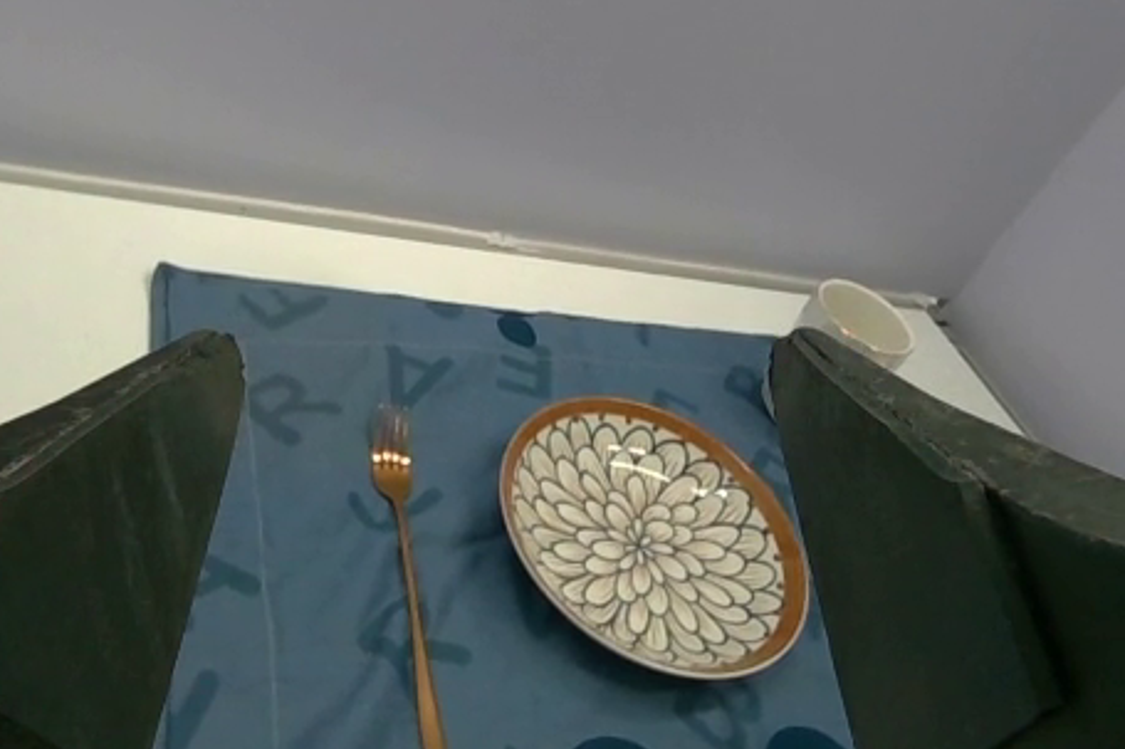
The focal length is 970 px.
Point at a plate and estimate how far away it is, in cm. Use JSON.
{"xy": [649, 532], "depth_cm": 61.7}
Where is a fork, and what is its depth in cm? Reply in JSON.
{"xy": [391, 428], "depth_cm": 60.9}
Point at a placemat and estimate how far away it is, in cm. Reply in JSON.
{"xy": [292, 700], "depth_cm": 45.5}
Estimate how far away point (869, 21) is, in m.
0.81
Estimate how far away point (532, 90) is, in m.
0.77
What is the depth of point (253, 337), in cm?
63.0
